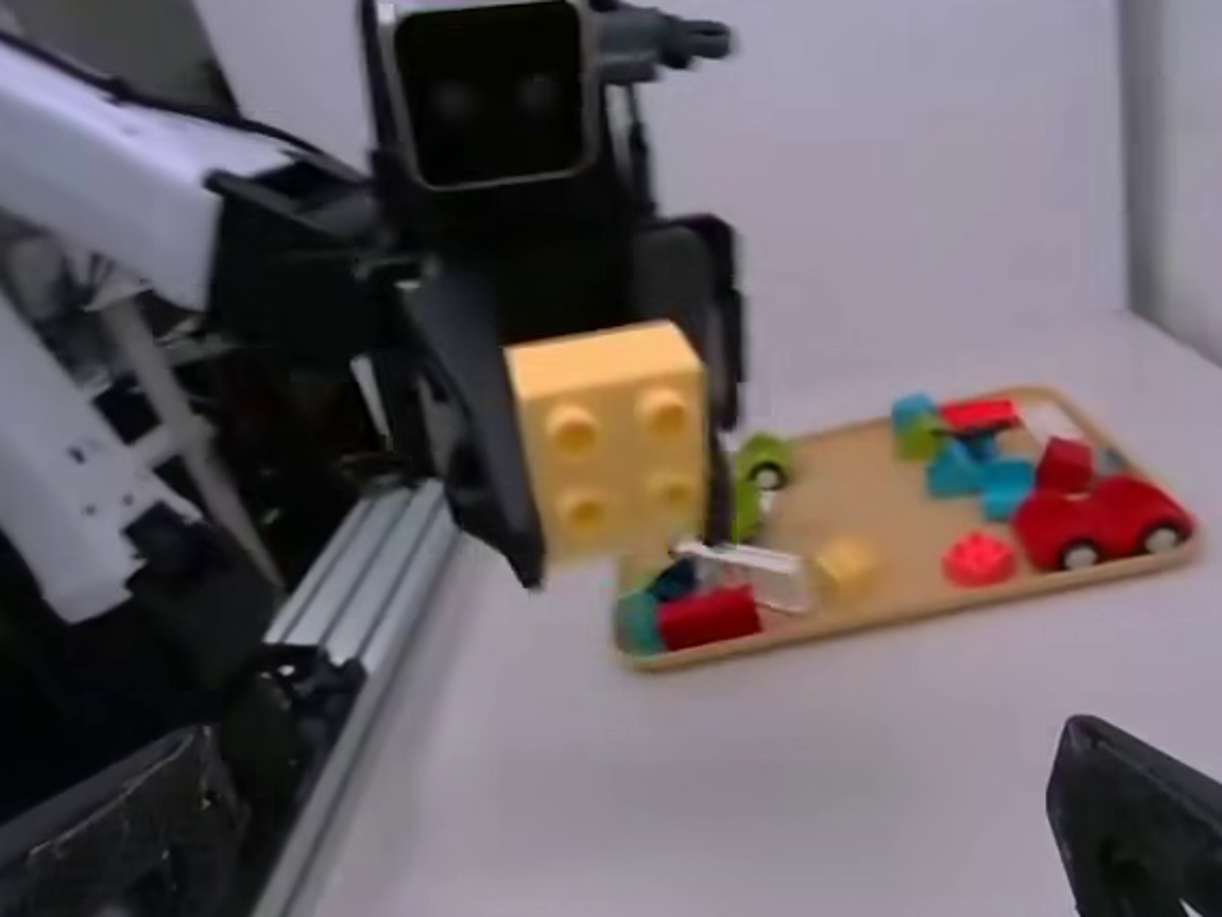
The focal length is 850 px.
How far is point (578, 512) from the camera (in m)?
0.148
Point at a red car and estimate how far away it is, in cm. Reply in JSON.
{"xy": [1128, 516], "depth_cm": 51.2}
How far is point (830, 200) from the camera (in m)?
0.788
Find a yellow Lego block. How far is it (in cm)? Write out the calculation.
Position in the image: (613, 402)
Opposite edges: (600, 333), (635, 547)
Apparent span = sqrt((635 - 600)^2 + (547 - 333)^2) = 217 px
Real span ≈ 3.9 cm
Distance = focal length * real span / apparent span = 850 * 3.9 / 217 = 15.3 cm
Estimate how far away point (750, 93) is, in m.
0.749
